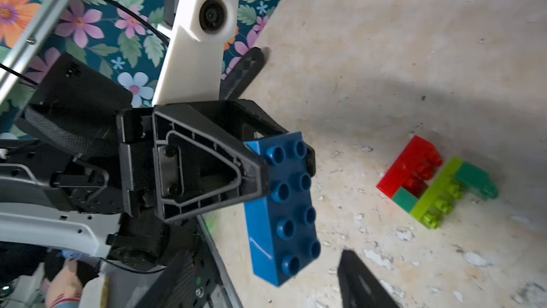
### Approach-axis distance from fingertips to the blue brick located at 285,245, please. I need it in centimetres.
1.5 centimetres.

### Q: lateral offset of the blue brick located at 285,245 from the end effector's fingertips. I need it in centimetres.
Looks like 1.2 centimetres right.

